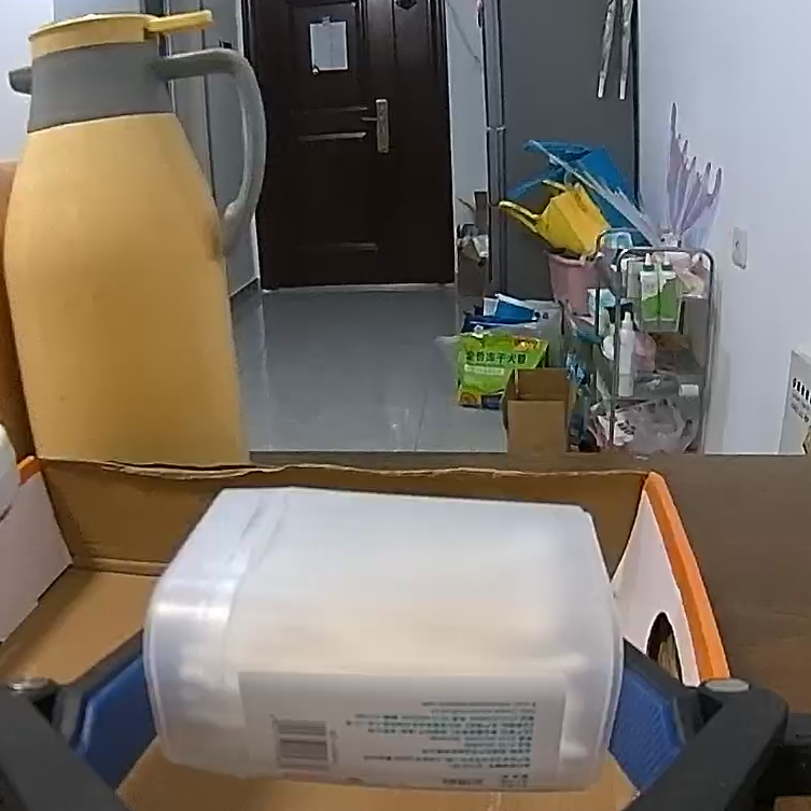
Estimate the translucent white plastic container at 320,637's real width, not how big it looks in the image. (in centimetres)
7.3
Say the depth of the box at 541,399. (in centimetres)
215.5
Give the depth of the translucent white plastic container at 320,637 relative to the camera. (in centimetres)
11.9
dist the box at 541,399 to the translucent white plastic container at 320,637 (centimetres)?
209.3
